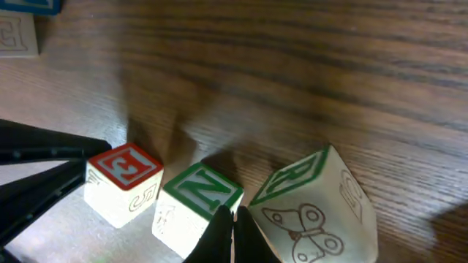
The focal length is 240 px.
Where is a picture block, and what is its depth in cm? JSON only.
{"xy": [124, 172], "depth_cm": 12.6}
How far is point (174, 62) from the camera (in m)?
0.116
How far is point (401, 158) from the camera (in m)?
0.083
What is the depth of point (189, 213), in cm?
10.1
